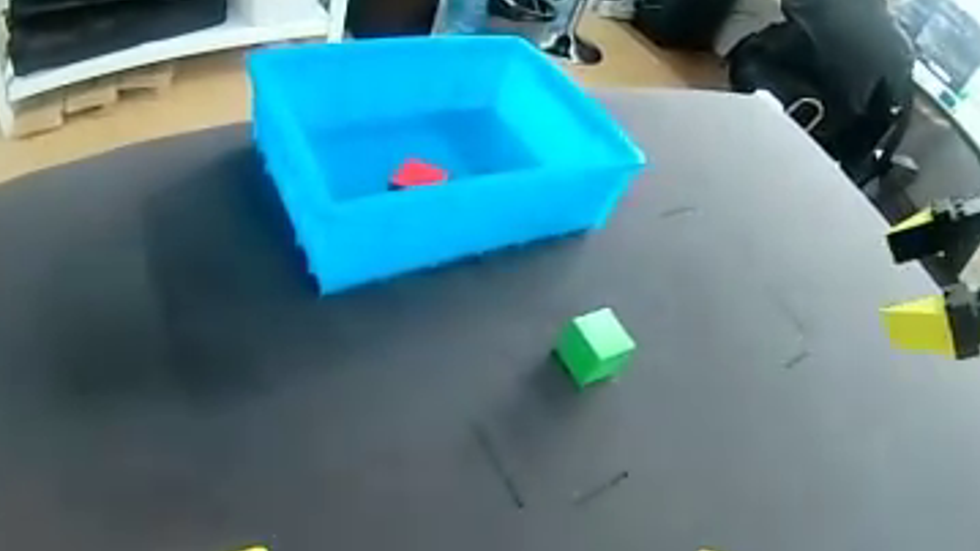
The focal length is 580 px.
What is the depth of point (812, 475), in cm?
34.2
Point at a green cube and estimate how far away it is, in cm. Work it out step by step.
Position in the image: (596, 345)
Edges: (566, 364), (621, 328)
Size in pixels = sqrt((621 - 566)**2 + (364 - 328)**2) = 66 px
True size ~ 3.8 cm
Depth = focal length * true size / size in pixels = 580 * 3.8 / 66 = 33.4 cm
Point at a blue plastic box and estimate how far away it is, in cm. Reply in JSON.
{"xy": [318, 105], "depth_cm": 37.6}
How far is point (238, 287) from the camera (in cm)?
30.9
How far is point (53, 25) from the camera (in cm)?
110.0
